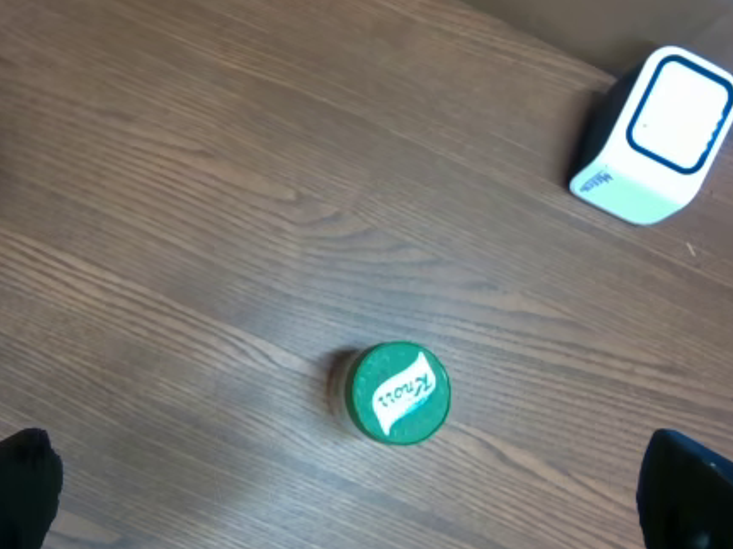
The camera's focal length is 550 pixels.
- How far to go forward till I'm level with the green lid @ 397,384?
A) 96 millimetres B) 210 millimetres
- B) 210 millimetres
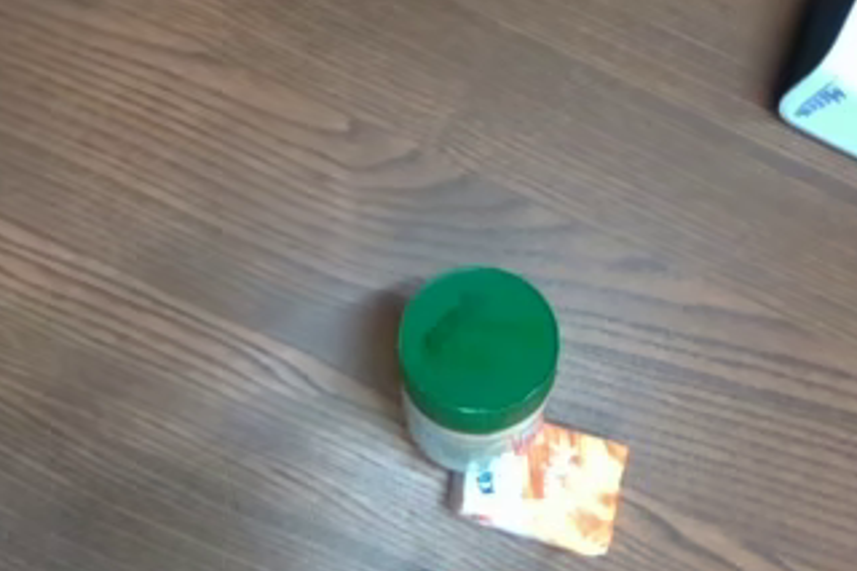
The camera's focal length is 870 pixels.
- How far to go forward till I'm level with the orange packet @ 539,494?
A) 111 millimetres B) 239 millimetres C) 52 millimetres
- B) 239 millimetres
